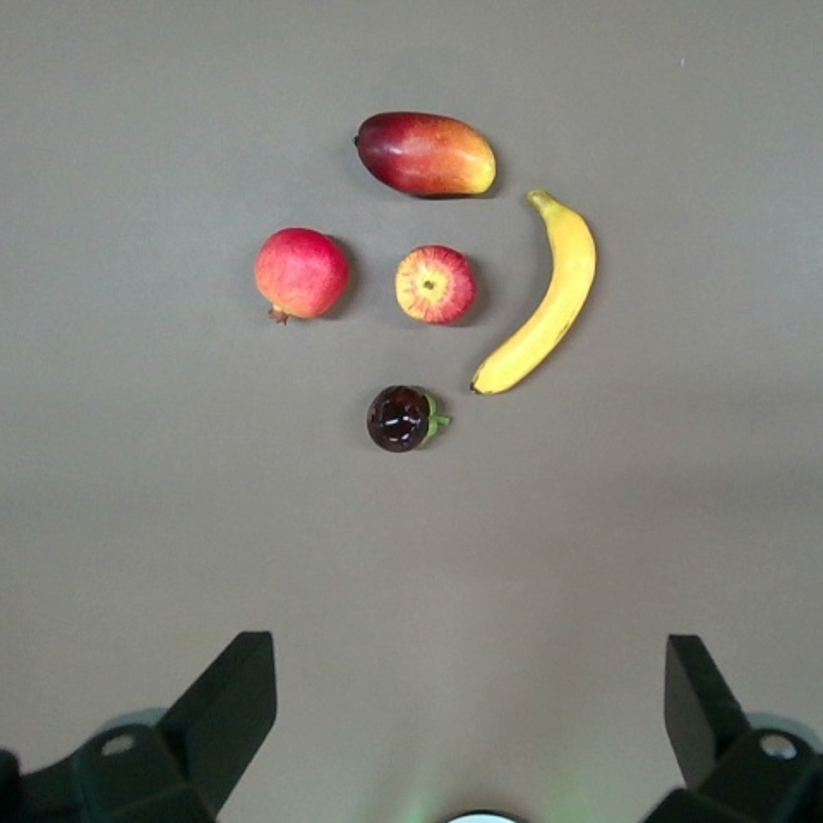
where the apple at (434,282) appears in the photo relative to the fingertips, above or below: above
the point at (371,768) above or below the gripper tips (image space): below
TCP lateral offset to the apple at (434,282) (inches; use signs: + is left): 2.2
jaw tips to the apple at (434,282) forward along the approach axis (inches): 16.4
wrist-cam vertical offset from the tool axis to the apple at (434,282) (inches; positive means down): -5.6
